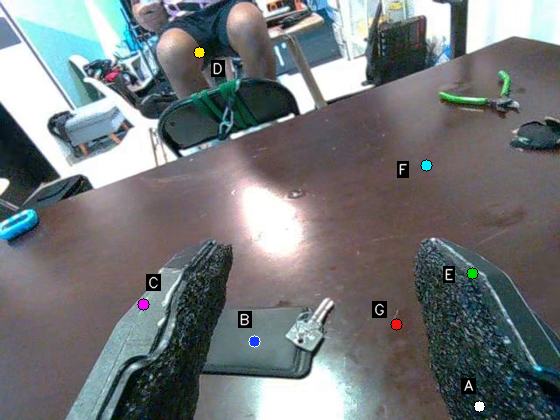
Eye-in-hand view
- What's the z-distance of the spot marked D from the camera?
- around 43.3 in
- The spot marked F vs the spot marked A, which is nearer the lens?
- the spot marked A
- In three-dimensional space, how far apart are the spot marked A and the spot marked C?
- around 2.9 in
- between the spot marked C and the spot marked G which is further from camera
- the spot marked G
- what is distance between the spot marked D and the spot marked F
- around 35.6 in
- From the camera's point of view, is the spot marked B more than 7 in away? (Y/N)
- Y
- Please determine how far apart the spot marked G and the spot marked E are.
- around 8.8 in
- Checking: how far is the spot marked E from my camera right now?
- around 3.2 in
